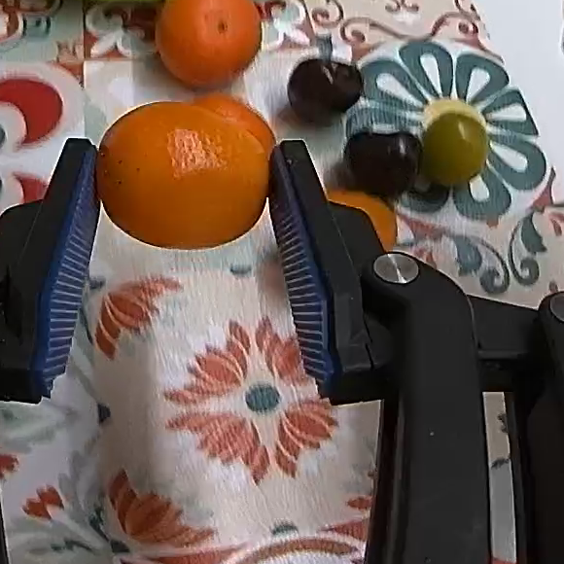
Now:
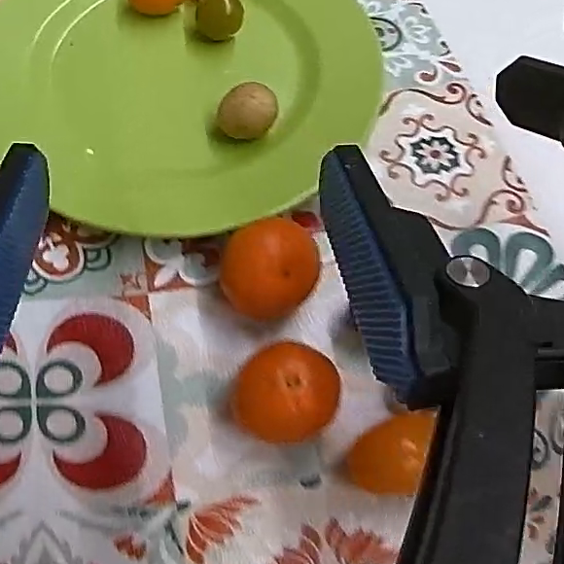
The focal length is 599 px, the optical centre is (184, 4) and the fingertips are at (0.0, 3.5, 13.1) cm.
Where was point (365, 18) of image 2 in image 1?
out of view
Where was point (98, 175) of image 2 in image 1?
out of view
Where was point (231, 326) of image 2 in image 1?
[165, 93]
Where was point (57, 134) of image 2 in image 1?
out of view
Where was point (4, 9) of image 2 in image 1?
out of view
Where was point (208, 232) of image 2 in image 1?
out of view
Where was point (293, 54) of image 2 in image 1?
out of view
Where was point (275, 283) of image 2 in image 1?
[212, 36]
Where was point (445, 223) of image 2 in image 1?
[394, 30]
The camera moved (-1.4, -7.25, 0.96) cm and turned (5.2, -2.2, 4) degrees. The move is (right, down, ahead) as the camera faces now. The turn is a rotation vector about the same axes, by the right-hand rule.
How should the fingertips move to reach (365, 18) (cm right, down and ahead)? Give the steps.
Match in image 1: out of view, so can't triangulate
Estimated depth ≈ 32.2 cm
Right of the camera ≈ 10.0 cm
Down from the camera ≈ 0.8 cm
Offset = (right, down, depth) - fingertips = (10.0, 0.8, 32.2) - (0.0, 3.5, 13.1) = (10.0, -2.7, 19.1) cm
Between the fingers? no
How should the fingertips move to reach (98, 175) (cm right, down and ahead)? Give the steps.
Match in image 1: out of view, so can't triangulate
Estimated depth ≈ 25.8 cm
Right of the camera ≈ -3.8 cm
Down from the camera ≈ 7.6 cm
Offset = (right, down, depth) - fingertips = (-3.8, 7.6, 25.8) - (0.0, 3.5, 13.1) = (-3.8, 4.1, 12.7) cm
Between the fingers? no
